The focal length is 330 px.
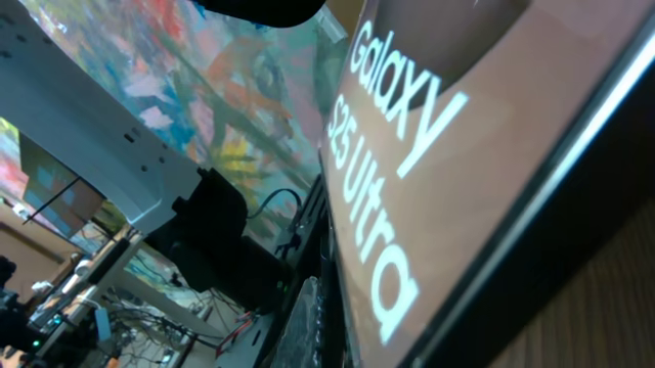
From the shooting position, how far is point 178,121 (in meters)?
1.203

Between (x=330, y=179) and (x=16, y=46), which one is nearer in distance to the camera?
(x=330, y=179)

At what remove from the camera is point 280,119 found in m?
1.014

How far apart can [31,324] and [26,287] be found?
2.923 m

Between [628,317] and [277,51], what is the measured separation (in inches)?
33.02

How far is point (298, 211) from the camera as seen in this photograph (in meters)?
0.473

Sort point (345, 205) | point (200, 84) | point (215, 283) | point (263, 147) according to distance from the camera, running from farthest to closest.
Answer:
point (263, 147) → point (200, 84) → point (215, 283) → point (345, 205)

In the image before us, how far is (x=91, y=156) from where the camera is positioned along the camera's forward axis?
0.244 m

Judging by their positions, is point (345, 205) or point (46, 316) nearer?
point (345, 205)

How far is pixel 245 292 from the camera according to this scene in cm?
33.3

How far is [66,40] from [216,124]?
581 mm

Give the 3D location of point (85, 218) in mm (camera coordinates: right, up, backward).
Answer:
(-1405, -211, -1935)

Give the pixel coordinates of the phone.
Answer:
(430, 205)

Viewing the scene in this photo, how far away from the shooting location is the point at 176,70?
3.368 ft

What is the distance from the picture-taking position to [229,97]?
3.377ft

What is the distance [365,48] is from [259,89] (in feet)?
3.072

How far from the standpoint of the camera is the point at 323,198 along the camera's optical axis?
0.455 metres

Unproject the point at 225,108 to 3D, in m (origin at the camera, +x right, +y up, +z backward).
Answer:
(-0.319, 0.238, -1.071)
